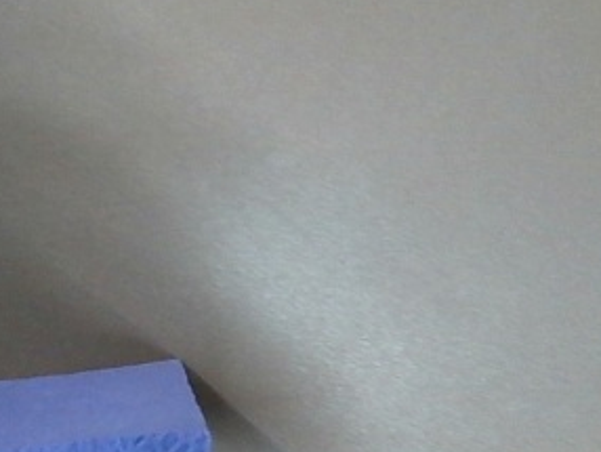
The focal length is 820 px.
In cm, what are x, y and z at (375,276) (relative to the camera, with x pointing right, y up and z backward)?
(1.9, -1.3, -21.4)

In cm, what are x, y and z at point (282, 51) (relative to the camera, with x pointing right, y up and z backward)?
(-0.5, 4.4, -20.7)

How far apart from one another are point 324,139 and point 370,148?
12mm

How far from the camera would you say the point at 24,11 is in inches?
7.64

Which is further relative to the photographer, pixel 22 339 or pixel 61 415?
pixel 22 339

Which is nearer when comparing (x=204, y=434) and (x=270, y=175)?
(x=204, y=434)

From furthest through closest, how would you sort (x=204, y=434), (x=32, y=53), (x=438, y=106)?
(x=438, y=106) > (x=32, y=53) > (x=204, y=434)

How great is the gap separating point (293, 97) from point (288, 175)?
0.020 m

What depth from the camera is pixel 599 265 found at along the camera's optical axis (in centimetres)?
22.7

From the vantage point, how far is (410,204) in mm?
216

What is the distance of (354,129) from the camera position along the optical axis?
0.212 metres

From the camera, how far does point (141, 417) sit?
0.503ft

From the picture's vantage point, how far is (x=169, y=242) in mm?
203

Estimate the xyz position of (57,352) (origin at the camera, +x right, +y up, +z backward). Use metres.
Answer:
(-0.061, -0.031, -0.198)

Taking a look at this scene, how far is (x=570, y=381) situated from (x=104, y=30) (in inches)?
6.06

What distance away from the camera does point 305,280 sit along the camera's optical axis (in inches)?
8.28

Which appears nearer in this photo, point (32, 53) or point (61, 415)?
point (61, 415)

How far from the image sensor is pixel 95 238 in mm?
199

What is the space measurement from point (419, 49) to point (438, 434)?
0.332 feet

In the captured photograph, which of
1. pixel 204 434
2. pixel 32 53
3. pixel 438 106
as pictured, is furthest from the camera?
pixel 438 106

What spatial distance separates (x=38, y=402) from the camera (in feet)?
0.562

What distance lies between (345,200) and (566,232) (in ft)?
0.201

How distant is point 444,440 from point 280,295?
6.0 cm
